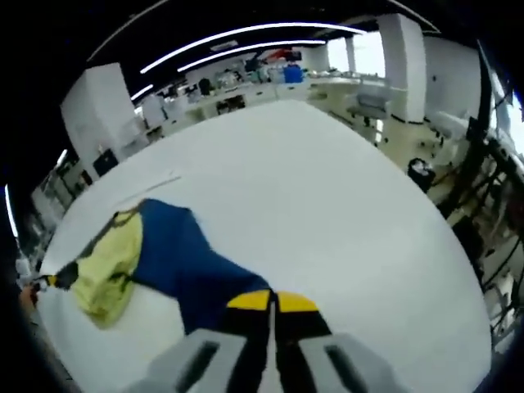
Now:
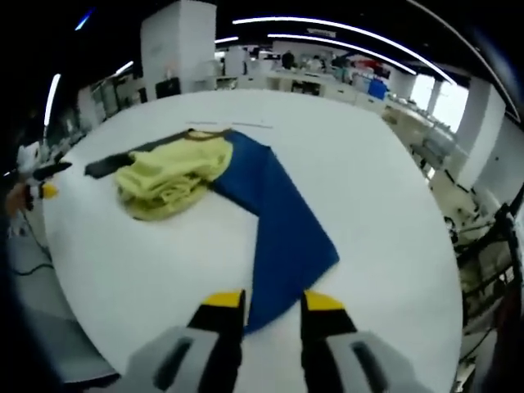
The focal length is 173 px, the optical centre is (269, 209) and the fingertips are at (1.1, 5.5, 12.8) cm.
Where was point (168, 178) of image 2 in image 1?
[99, 288]
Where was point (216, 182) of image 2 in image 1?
[135, 274]
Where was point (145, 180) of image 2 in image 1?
[87, 294]
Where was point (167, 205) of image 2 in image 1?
[109, 312]
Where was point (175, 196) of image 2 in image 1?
[110, 303]
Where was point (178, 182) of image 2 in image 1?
[106, 289]
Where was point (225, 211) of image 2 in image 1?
[153, 300]
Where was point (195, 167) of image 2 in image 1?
[113, 268]
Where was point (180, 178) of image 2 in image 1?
[106, 285]
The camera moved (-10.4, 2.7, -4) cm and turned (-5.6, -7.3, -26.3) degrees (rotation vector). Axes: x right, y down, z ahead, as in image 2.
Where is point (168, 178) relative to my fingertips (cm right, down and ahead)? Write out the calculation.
In image 1: (99, 288)
Lens distortion: too large to triangulate
Estimated depth: about 20.7 cm
Right of the camera: about -14.0 cm
Down from the camera: about -4.4 cm
Offset = (right, down, depth) - fingertips = (-14.0, -4.4, 20.7) - (1.1, 5.5, 12.8) = (-15.1, -9.9, 7.9) cm
If I closed now, would that point be between the fingertips? no
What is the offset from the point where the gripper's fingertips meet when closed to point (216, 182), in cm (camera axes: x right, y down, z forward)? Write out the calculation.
In image 1: (135, 274)
Lens distortion: too large to triangulate
Estimated depth: about 24.7 cm
Right of the camera: about -7.8 cm
Down from the camera: about -4.2 cm
Offset = (right, down, depth) - fingertips = (-7.8, -4.2, 24.7) - (1.1, 5.5, 12.8) = (-8.9, -9.7, 11.9) cm
If I closed now, would that point be between the fingertips? no
